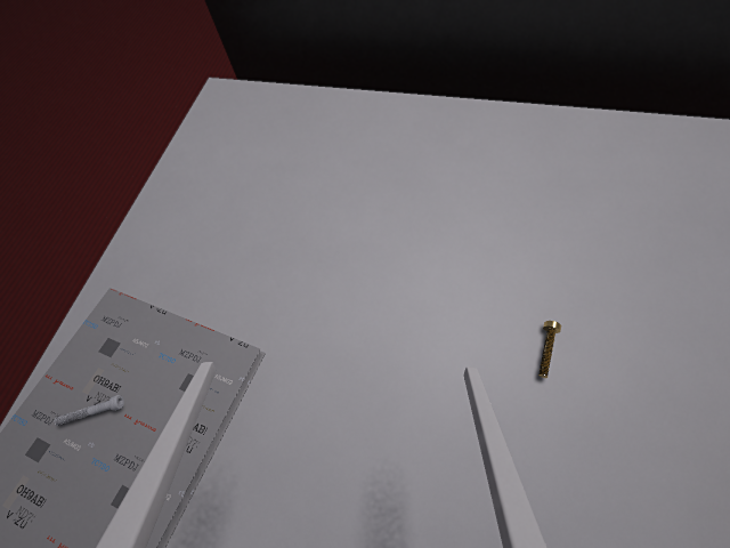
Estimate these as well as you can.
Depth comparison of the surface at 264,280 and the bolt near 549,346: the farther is the surface at 264,280.
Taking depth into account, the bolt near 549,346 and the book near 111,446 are 30.3 centimetres apart.
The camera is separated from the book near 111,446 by 23.9 centimetres.
